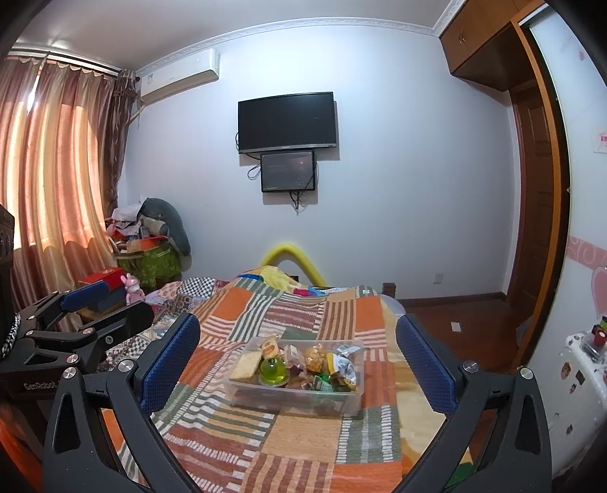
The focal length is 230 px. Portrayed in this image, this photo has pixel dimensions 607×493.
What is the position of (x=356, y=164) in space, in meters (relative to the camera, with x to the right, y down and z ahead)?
(0.424, -0.633, 1.558)

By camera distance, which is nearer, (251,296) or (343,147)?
(251,296)

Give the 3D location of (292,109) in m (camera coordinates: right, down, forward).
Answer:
(-0.029, -1.019, 1.439)

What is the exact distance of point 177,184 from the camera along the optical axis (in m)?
1.78

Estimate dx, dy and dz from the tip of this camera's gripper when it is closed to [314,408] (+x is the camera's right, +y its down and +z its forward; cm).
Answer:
(3.0, 23.2, 20.9)

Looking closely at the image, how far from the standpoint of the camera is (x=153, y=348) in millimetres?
81

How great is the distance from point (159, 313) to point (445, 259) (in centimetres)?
202.1

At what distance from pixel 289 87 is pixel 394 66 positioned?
865 mm

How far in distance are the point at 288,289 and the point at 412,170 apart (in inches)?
49.93

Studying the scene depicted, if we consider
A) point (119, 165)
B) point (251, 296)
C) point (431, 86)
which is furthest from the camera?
point (119, 165)

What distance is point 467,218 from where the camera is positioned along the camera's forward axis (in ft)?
4.97

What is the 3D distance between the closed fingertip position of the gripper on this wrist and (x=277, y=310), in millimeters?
718

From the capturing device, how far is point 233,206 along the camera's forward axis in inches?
69.53

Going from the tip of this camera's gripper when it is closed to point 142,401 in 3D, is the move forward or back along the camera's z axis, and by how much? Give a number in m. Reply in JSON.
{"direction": "back", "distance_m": 0.071}

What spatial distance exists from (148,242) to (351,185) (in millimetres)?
1587

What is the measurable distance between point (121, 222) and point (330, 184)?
5.808ft

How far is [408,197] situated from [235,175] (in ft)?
4.34

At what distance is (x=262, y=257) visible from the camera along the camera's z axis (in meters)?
1.84

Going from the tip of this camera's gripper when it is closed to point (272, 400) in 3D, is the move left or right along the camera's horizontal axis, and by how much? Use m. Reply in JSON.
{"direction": "left", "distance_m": 0.043}

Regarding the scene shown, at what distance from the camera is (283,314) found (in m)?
0.81

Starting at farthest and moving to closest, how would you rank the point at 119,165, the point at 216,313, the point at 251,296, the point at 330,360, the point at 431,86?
the point at 119,165 → the point at 431,86 → the point at 251,296 → the point at 216,313 → the point at 330,360

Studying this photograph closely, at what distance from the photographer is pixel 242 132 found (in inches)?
60.21

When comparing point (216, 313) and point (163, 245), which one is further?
point (163, 245)

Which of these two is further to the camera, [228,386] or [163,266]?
[163,266]

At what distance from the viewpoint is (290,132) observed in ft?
4.88

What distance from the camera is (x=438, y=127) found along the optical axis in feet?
4.50

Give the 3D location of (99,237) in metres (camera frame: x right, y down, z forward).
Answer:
(-1.599, -0.120, 1.398)
